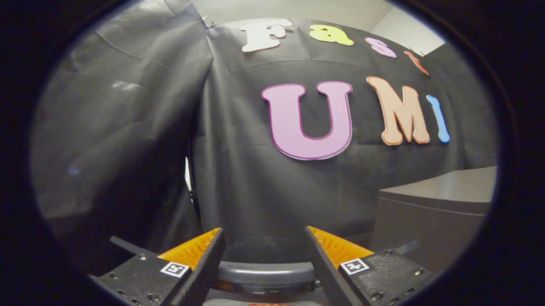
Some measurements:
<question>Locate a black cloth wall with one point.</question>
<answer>146,153</answer>
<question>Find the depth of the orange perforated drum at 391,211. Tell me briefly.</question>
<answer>I'd need a view that shows the orange perforated drum, and this one doesn't.</answer>
